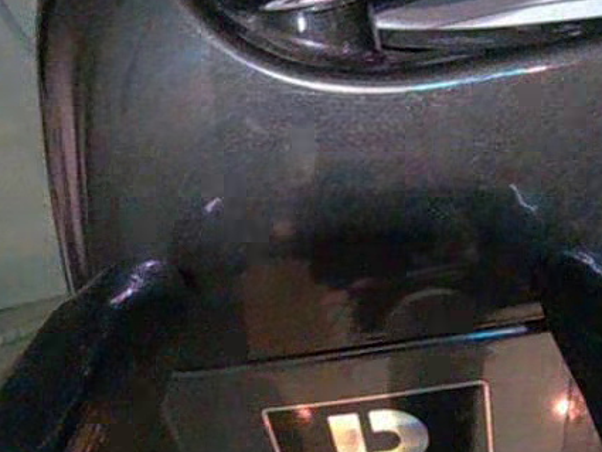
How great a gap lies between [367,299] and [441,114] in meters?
0.04

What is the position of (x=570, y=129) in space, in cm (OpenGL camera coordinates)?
(4.6, 1.6, -9.6)

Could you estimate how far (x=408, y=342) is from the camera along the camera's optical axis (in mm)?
115

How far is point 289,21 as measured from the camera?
3.96 inches

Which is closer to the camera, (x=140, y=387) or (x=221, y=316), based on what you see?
(x=140, y=387)

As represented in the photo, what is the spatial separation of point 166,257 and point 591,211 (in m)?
0.08

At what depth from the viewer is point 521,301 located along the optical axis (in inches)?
4.29

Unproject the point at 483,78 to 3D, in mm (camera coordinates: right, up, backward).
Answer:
(30, 24, -95)

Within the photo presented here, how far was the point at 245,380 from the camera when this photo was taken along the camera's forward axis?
0.12m

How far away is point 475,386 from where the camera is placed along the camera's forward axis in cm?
11.9

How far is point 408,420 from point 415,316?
28 mm

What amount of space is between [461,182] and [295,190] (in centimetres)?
2.9

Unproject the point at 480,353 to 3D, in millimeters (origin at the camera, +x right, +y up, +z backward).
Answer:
(36, -26, -115)

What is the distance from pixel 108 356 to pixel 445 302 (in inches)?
2.54

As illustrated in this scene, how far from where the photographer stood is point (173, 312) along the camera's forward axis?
9.4cm

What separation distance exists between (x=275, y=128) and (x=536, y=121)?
4.4 centimetres

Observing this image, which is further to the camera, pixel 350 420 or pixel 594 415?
pixel 350 420

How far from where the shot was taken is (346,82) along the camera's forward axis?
0.10m

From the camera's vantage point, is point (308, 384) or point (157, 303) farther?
point (308, 384)

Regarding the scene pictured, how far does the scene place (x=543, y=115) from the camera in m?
0.10

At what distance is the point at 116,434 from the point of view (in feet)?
0.24
